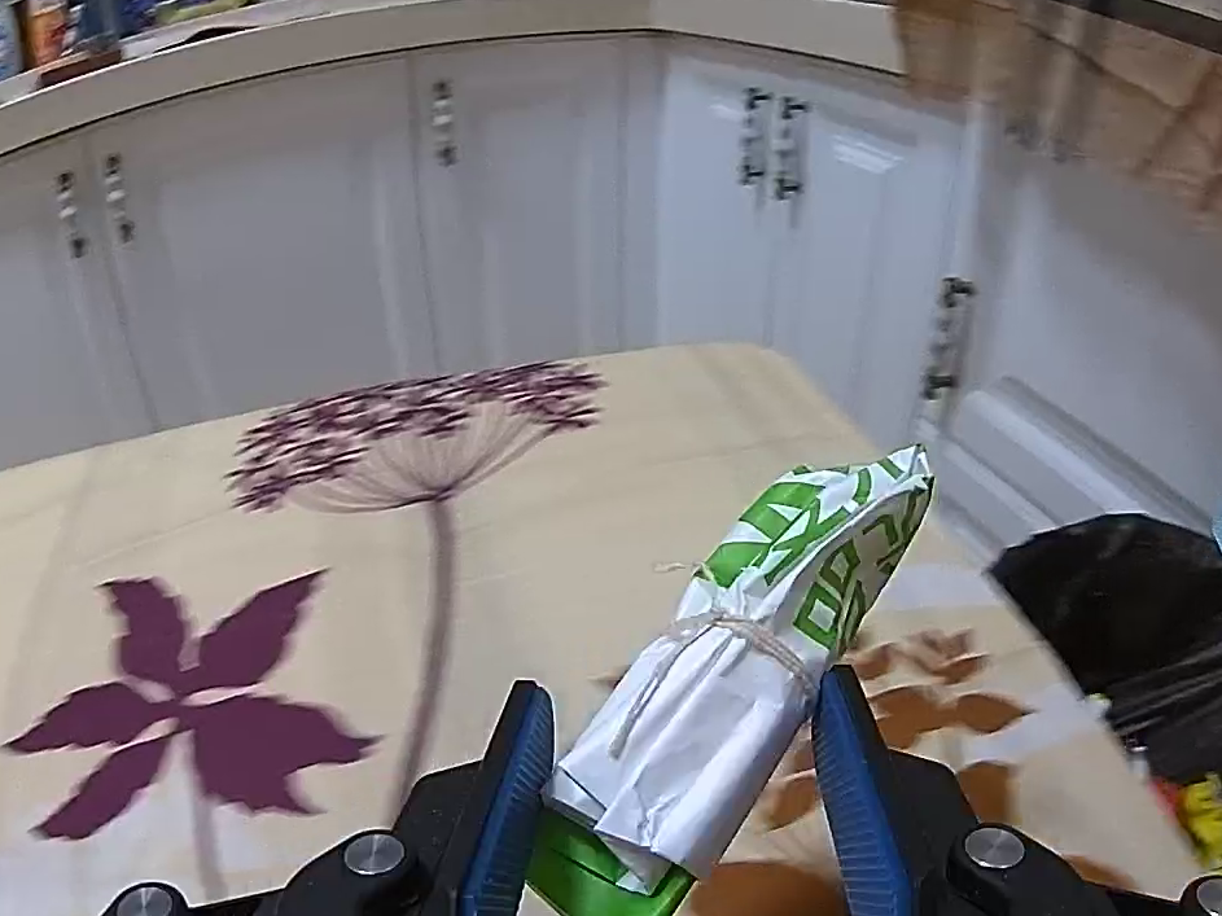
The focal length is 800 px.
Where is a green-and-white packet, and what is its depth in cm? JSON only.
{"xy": [666, 770], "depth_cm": 10.2}
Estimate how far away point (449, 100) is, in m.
0.91
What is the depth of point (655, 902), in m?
0.10
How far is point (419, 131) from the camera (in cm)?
91.4
